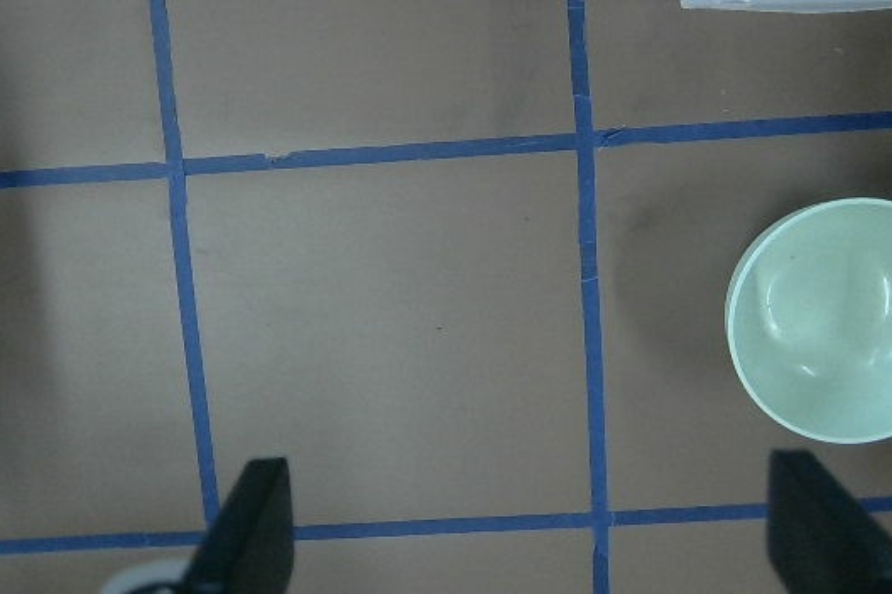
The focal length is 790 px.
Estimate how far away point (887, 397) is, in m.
0.45
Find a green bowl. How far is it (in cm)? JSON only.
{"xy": [855, 297], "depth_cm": 46.7}
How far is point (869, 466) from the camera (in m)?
0.49
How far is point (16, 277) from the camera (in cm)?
48.2
